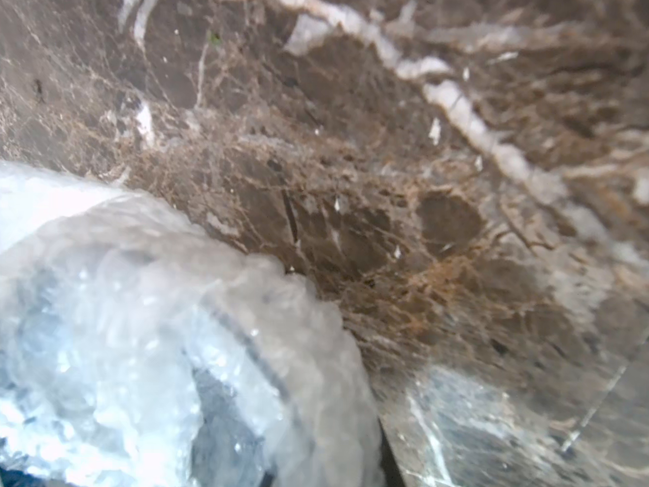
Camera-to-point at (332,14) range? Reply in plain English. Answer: I'd estimate 8.2 cm.
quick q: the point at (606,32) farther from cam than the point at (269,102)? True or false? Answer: False
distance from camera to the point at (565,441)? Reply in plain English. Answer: That's 9.1 cm.
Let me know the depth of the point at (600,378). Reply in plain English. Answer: About 8.2 cm.
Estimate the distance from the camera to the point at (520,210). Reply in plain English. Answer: Somewhere near 7.7 cm.
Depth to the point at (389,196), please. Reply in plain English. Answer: 9.1 cm or so.
